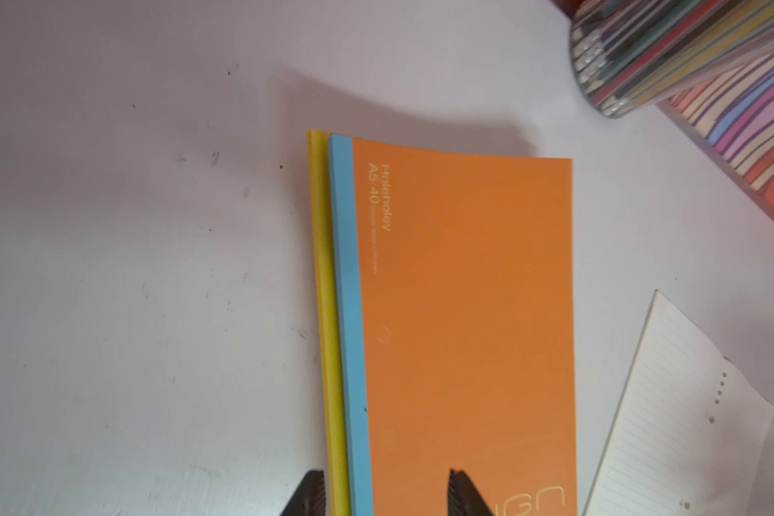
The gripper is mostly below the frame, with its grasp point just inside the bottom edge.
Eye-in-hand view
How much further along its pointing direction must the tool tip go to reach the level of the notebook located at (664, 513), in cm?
14.7 centimetres
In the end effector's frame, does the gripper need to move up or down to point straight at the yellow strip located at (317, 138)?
up
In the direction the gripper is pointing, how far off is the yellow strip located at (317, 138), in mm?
104 millimetres
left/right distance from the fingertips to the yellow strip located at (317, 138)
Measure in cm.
left: 2.9 centimetres
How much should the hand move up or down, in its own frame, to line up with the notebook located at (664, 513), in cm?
down: 23.8 centimetres
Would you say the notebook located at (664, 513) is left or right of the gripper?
right
